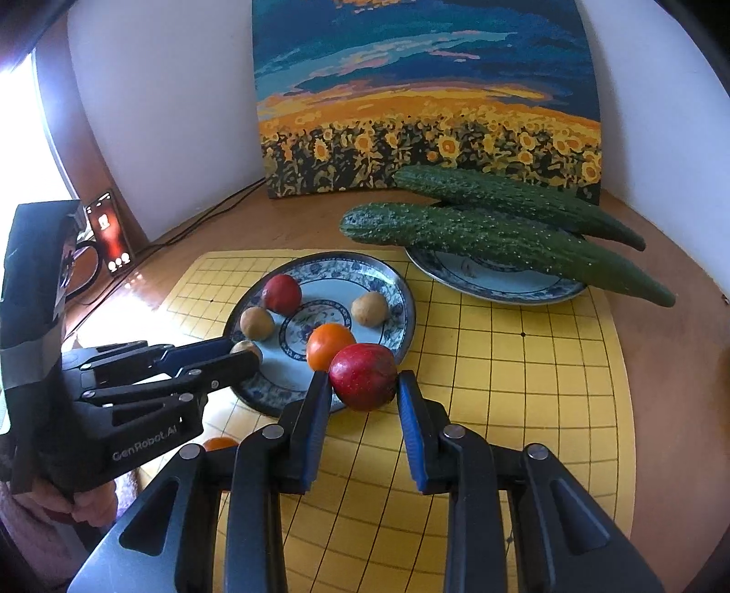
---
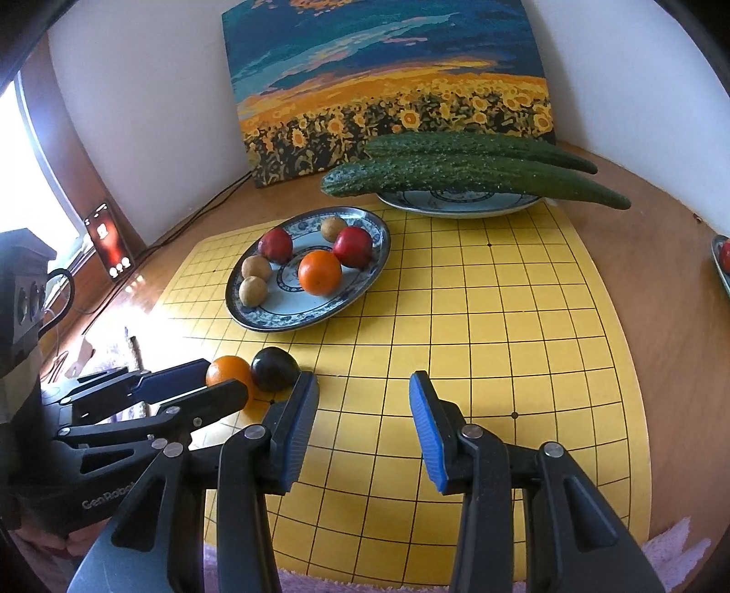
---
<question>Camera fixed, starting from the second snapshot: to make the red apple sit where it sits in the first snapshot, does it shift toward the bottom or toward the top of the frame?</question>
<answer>Toward the bottom.</answer>
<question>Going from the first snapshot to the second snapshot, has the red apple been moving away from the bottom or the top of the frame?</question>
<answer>The bottom.</answer>
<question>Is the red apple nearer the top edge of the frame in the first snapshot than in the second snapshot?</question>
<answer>No.</answer>
